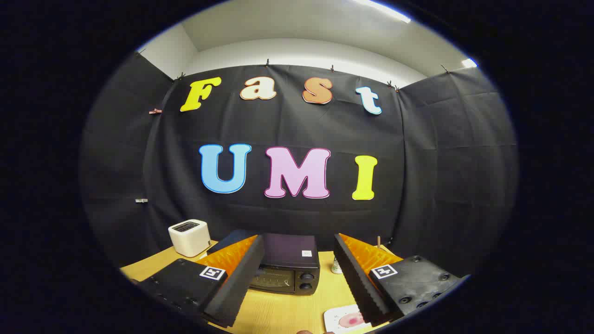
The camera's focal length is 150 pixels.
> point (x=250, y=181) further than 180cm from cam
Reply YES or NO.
NO
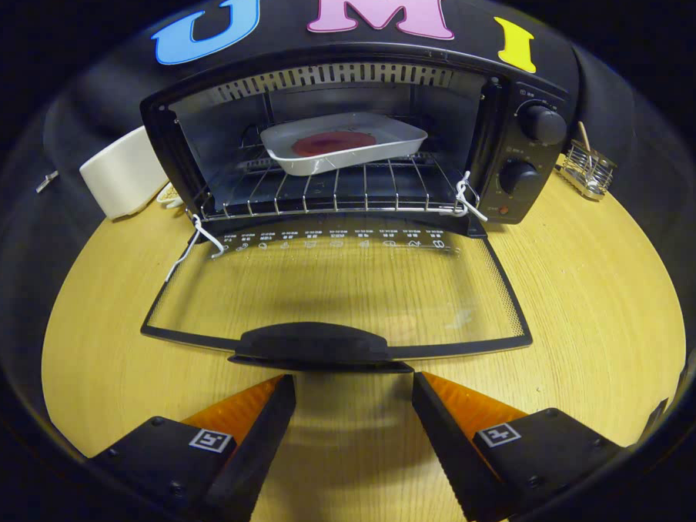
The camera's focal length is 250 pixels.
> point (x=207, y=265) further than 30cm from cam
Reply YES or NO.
NO
